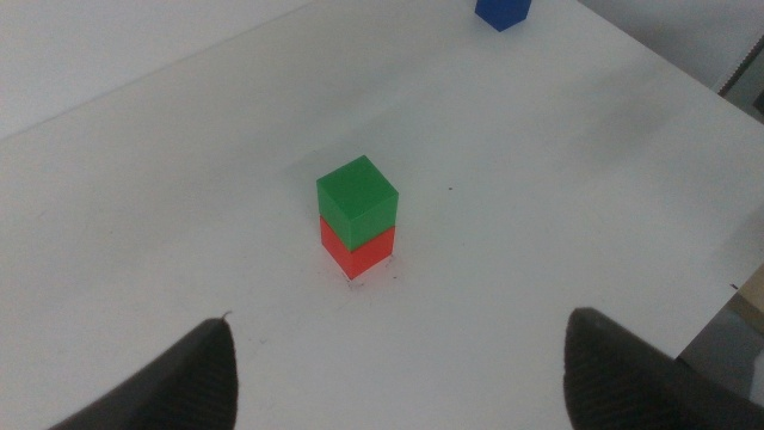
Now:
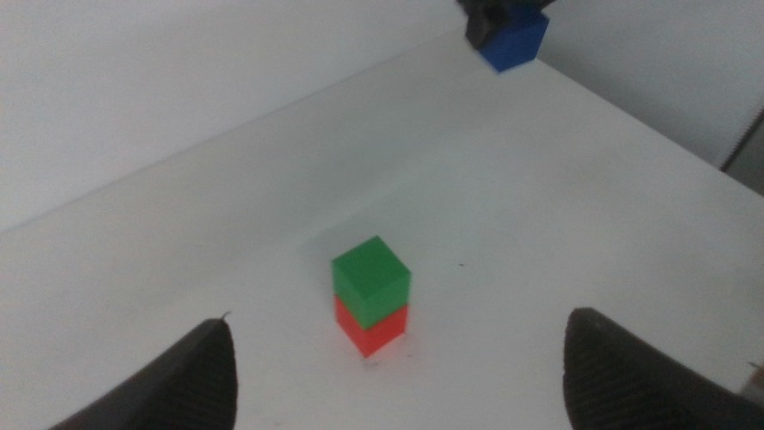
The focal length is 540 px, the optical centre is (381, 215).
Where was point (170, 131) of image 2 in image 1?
[144, 43]
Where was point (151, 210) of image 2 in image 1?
[127, 127]
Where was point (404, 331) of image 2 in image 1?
[390, 253]
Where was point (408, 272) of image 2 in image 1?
[396, 195]
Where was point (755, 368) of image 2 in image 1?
[735, 290]
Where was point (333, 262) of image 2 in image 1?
[319, 182]
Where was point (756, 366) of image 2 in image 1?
[737, 288]
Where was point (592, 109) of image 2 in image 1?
[591, 28]
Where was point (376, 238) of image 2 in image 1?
[363, 158]
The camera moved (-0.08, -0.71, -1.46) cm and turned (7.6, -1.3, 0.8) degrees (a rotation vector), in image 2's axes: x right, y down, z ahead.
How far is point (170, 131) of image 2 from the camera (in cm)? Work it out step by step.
In image 1: (144, 43)
Lens distortion: small
Corrected for the turn = (144, 43) rotated by (-7.6, 1.3, -0.8) degrees = (164, 123)
Parallax in y = 123 - 131 = -8 px, too small to triangulate
Depth by eye ≈ 67.8 cm
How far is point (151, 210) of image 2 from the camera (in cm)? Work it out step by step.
In image 1: (127, 127)
Lens distortion: small
Corrected for the turn = (127, 127) rotated by (-7.6, 1.3, -0.8) degrees = (144, 203)
Parallax in x = 144 - 151 = -7 px, too small to triangulate
Depth by eye ≈ 64.1 cm
